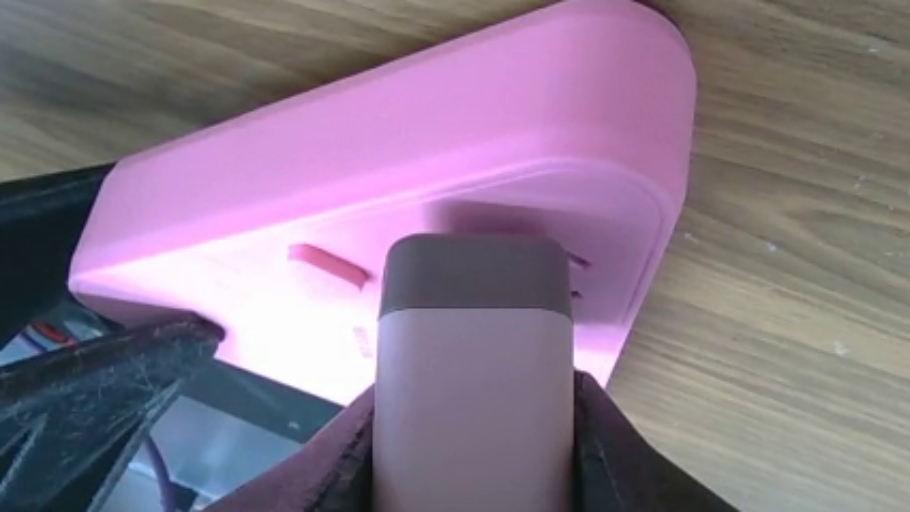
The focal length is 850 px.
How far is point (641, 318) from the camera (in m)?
0.210
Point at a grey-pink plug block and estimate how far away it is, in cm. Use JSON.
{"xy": [472, 405], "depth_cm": 11.0}
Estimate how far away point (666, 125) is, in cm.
12.0
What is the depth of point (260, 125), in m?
0.156
